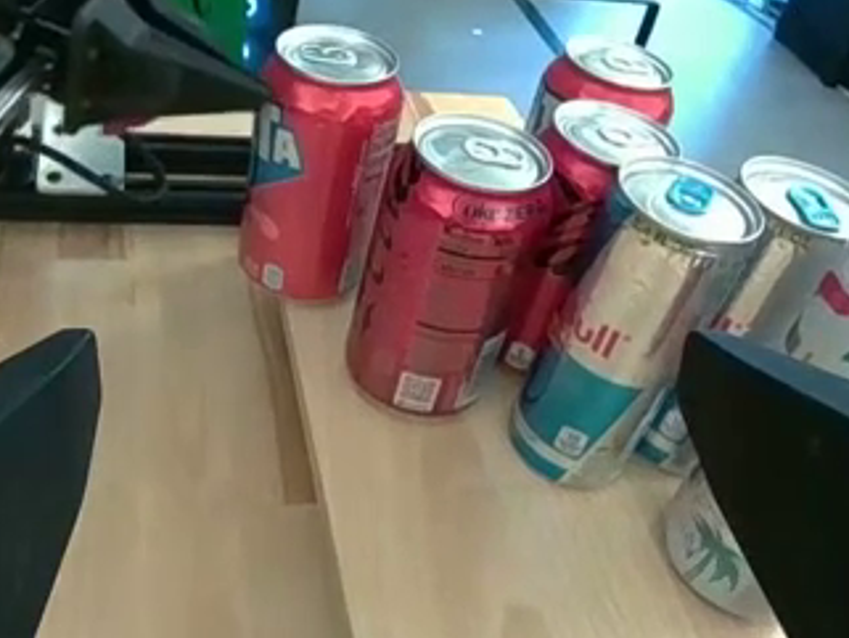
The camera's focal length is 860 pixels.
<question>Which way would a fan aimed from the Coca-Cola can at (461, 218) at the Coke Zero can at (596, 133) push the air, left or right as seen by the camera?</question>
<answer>Right.</answer>
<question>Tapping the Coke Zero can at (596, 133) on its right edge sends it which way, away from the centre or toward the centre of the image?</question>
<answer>Toward the centre.</answer>
